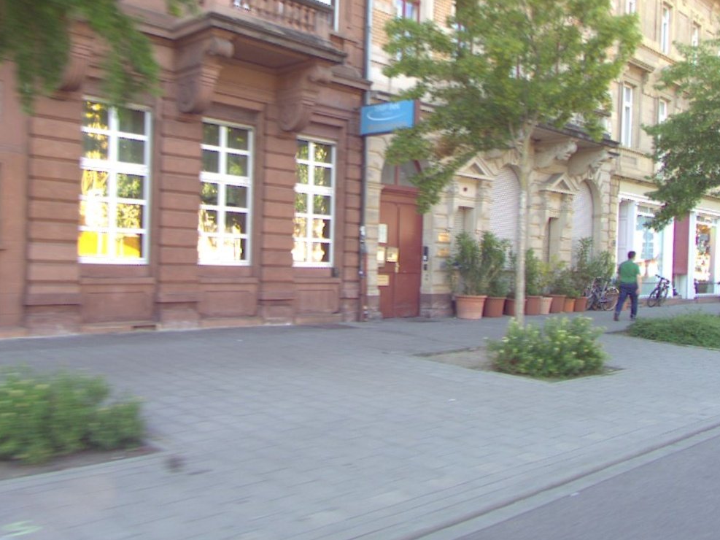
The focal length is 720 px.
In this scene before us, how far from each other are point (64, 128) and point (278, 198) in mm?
4519

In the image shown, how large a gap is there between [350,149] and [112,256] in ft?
19.4

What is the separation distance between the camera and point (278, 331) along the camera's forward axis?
486 inches

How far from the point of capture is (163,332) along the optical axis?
11.3 meters

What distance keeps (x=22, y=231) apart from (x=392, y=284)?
910 centimetres

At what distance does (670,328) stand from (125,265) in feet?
35.8

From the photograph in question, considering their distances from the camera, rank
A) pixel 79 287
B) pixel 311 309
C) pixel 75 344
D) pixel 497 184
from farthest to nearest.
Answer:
pixel 497 184 > pixel 311 309 > pixel 79 287 > pixel 75 344

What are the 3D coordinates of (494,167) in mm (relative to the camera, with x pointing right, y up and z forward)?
(3348, 2495, 19035)

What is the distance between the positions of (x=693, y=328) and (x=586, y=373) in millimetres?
6170

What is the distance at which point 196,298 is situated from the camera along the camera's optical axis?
41.1ft

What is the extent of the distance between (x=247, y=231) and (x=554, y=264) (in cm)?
1000

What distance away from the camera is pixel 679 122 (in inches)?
724

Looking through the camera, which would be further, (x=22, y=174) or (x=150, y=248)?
(x=150, y=248)

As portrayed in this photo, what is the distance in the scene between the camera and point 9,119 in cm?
1009

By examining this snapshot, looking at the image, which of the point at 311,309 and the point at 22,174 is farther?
the point at 311,309

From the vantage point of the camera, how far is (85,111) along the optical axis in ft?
38.5

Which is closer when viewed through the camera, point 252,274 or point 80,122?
point 80,122

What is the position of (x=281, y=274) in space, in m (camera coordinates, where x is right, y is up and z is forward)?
(-1.56, -0.09, 14.08)

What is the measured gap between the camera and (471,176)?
18850 millimetres

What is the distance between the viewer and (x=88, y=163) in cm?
1128

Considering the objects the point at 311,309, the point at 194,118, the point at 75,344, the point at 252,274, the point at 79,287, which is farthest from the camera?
the point at 311,309

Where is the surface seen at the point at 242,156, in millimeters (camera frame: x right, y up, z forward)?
(-2335, 2170, 14229)

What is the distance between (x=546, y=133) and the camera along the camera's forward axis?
2082cm
